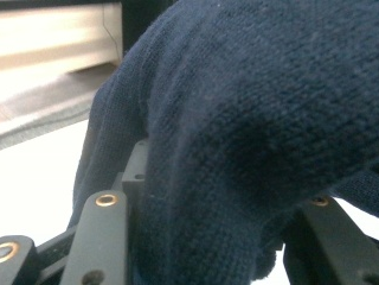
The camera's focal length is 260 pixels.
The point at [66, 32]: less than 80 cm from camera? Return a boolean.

False

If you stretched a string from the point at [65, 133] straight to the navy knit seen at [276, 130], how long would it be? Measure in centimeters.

Somewhere around 47 cm.

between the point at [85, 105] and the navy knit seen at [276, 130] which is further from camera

It would be the point at [85, 105].

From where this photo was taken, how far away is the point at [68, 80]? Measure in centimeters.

Looks like 193 cm.

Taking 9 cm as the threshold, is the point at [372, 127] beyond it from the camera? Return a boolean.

False

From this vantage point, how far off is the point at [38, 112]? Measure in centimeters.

156 cm from the camera.

